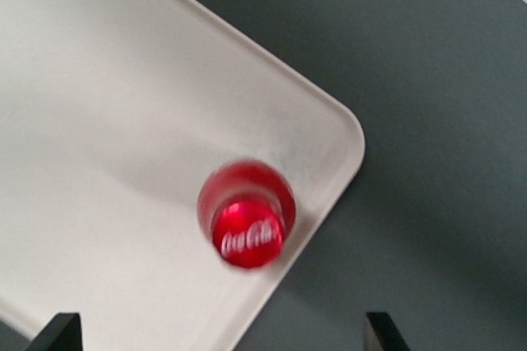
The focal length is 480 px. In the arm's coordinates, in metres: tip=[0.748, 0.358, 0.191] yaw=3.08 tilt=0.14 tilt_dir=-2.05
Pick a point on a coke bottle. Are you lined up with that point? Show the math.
Coke bottle: at (247, 215)
Where the gripper would land: (219, 268)
Gap right in the image ≈ 0.013 m
Gap up in the image ≈ 0.026 m
Image right, in the arm's axes = (cos(yaw), sin(yaw)) = (cos(3.08), sin(3.08)) = (-0.998, 0.062)
Image up, in the arm's axes = (-sin(yaw), cos(yaw)) = (-0.062, -0.998)
Move = gap right * image right + gap up * image up = 0.013 * (-0.998, 0.062) + 0.026 * (-0.062, -0.998) = (-0.015, -0.025) m
Target = tip + move = (0.748, 0.358) + (-0.015, -0.025) = (0.733, 0.333) m
Length of the move = sqrt((-0.015)^2 + (-0.025)^2) = 0.029 m
Lined up (within 0.02 m)? 0.029 >= 0.02, so no
